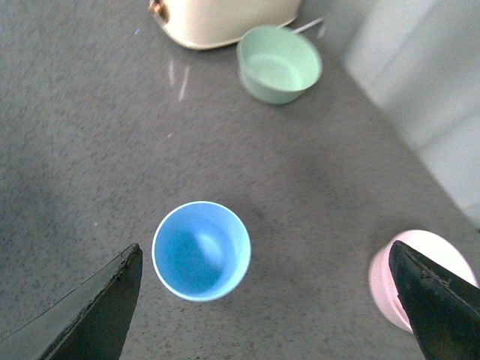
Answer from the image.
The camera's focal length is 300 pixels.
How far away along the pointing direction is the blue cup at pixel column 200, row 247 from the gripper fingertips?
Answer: Approximately 0.169 m
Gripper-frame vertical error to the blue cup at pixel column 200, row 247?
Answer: Down: 0.152 m
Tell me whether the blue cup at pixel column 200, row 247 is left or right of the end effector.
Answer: Left
